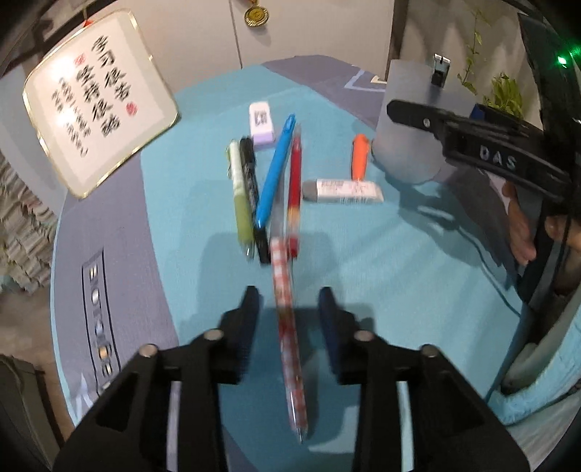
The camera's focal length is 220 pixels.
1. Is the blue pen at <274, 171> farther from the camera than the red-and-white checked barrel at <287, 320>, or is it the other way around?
The blue pen
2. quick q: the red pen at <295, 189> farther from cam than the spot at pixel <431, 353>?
Yes
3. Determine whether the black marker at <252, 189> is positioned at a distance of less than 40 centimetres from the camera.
Yes
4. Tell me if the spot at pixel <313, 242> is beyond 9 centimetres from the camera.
Yes
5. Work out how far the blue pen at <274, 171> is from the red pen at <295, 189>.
Around 2.2 centimetres
